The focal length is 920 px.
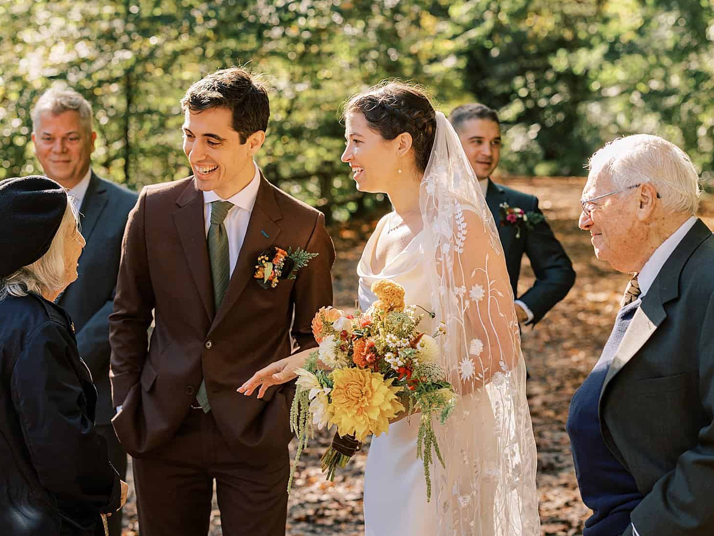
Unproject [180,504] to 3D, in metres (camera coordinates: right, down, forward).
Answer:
(-0.74, 1.00, 3.86)

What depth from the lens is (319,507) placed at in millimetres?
6473

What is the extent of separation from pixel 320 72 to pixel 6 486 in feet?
31.0

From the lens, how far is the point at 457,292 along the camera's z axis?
351cm

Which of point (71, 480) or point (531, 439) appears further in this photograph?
point (531, 439)

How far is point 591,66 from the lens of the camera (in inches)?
919

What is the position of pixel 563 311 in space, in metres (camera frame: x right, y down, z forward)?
(2.72, 0.57, 12.14)

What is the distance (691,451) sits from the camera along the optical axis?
2.59 meters

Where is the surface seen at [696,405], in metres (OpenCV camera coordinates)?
(0.98, 0.39, 2.66)

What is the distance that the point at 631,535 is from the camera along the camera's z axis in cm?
272

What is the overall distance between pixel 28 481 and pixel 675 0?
65.4ft

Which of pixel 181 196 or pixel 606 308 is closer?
pixel 181 196

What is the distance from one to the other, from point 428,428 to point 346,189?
12563 millimetres

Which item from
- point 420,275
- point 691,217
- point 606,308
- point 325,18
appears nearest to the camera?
point 691,217

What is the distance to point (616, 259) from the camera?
9.52 feet

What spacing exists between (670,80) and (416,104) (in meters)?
21.6

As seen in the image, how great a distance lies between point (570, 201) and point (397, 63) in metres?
8.21

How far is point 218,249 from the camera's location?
385cm

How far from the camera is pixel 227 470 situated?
12.4ft

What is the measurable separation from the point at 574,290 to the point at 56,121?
9964mm

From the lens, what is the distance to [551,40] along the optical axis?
24.9 meters

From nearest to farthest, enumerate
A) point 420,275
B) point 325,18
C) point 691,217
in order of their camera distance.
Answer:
1. point 691,217
2. point 420,275
3. point 325,18

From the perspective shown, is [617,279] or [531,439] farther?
[617,279]
